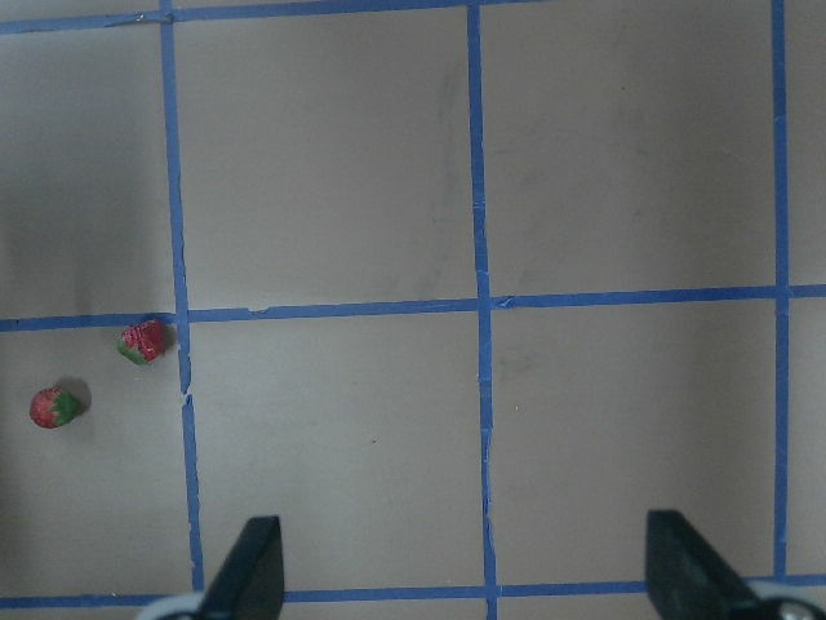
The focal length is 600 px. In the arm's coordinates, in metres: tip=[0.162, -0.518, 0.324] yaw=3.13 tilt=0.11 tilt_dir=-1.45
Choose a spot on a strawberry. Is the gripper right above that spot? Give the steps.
Strawberry: at (142, 342)
Going straight down, the gripper lands at: (440, 384)
Error right in the picture: about -0.227 m
Error up in the picture: about 0.040 m
Picture right, in the arm's axes = (cos(yaw), sin(yaw)) = (cos(3.13), sin(3.13)) = (-1.000, 0.012)
Picture up, in the arm's axes = (-sin(yaw), cos(yaw)) = (-0.012, -1.000)
Move = error right * picture right + error up * picture up = -0.227 * (-1.000, 0.012) + 0.040 * (-0.012, -1.000) = (0.227, -0.043) m
Target = tip + move = (0.162, -0.518) + (0.227, -0.043) = (0.389, -0.561) m
Distance to move = sqrt(0.227^2 + (-0.043)^2) = 0.231 m
Lined up (within 0.02 m)? 0.231 >= 0.02, so no
